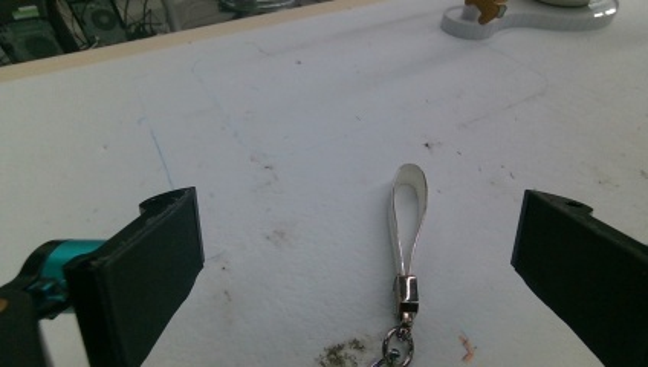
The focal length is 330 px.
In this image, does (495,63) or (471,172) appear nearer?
(471,172)

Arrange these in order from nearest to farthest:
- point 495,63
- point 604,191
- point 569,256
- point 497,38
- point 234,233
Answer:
1. point 569,256
2. point 234,233
3. point 604,191
4. point 495,63
5. point 497,38

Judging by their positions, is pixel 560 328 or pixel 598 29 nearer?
pixel 560 328

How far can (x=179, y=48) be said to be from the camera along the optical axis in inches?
13.32

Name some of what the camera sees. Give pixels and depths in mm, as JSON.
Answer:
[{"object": "key strap", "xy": [408, 222], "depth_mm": 193}]

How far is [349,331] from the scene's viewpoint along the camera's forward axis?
6.05 inches

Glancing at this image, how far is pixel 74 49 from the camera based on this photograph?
1.285 metres

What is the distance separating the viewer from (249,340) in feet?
0.493

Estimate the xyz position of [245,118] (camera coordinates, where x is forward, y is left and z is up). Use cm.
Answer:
(26.0, 6.2, 5.1)

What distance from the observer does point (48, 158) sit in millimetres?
228

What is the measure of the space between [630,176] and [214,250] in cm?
27.3

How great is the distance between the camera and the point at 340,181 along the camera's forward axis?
216 millimetres

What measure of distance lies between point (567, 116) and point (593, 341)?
258 mm

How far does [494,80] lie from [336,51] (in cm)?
15.3

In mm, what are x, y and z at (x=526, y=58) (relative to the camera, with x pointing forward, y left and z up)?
(333, -205, 126)

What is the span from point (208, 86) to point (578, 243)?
286mm

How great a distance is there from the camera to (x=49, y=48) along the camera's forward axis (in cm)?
115.2

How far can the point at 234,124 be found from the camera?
25.5 centimetres
